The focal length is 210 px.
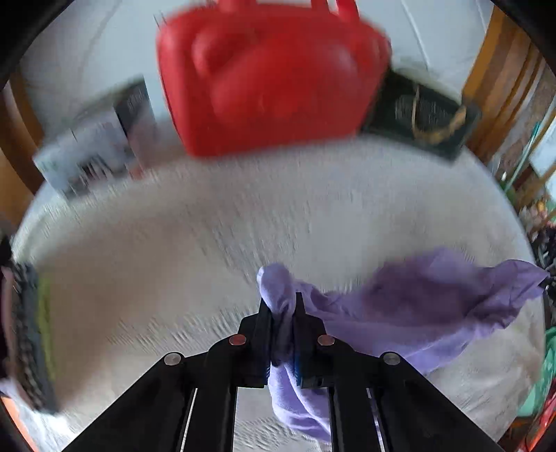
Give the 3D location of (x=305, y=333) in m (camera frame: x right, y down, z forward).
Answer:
(0.013, 0.040, 0.082)

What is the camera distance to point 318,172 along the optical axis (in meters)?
0.282

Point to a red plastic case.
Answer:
[270,73]

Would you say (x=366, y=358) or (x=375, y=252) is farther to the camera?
(x=375, y=252)

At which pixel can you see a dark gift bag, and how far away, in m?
[427,118], 0.286 m

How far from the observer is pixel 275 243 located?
23.0cm

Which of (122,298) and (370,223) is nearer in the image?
(122,298)

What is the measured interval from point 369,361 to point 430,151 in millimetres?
460

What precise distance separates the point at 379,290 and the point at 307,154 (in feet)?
0.693

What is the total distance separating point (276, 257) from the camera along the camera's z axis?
223 millimetres

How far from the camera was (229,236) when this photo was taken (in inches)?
9.11

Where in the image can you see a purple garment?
(427,305)

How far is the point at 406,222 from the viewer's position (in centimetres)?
25.3

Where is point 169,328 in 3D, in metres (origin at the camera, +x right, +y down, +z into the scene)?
(-0.105, 0.092, 0.181)

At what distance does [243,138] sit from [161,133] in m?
0.179

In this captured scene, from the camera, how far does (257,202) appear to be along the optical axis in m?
0.254

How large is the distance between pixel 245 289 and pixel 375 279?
13.9 centimetres

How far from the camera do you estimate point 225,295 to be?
0.202m

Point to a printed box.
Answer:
[100,138]

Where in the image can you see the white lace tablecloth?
[208,226]

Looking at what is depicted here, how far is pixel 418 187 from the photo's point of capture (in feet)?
0.937

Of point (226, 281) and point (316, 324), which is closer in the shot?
point (316, 324)
